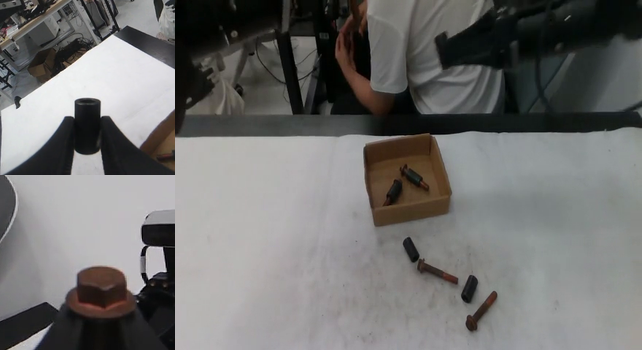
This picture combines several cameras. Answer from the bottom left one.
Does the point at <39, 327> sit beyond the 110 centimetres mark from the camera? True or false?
false
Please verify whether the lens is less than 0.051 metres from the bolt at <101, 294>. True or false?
false
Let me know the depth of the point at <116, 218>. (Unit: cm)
It's 78.1 centimetres away.
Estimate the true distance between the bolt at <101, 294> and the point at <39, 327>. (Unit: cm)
I'd say 76.1 centimetres.
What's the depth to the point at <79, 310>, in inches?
The point at <79, 310> sits about 4.2 inches away.
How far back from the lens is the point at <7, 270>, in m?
About 0.972 metres.
